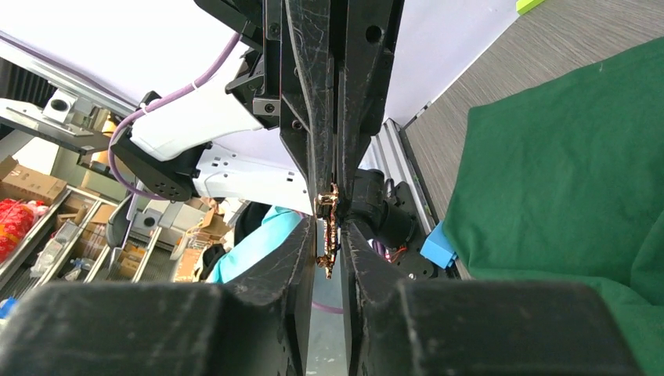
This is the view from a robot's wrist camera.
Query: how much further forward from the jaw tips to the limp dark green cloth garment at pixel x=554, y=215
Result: Close to 124 millimetres.
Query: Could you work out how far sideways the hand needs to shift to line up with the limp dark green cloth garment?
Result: For the limp dark green cloth garment: 238 millimetres to the right.
